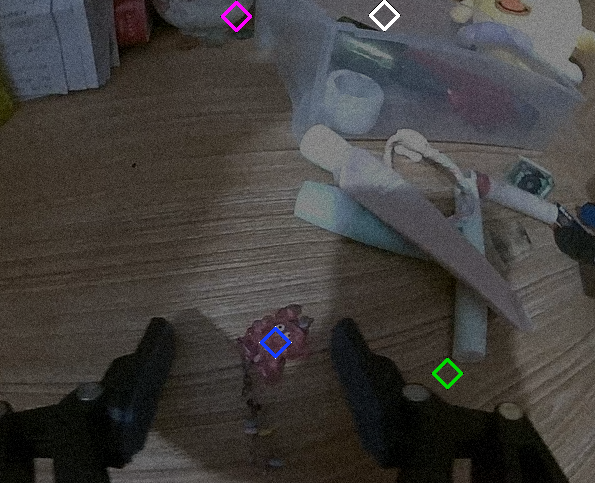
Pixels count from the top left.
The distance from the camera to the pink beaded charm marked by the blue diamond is 12.5cm.
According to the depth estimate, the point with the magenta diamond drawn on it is 24.9cm from the camera.
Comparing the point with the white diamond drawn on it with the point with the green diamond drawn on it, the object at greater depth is the point with the white diamond drawn on it.
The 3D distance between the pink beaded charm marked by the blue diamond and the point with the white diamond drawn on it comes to 31.1cm.
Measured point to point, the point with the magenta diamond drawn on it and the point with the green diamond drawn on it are 30.3cm apart.
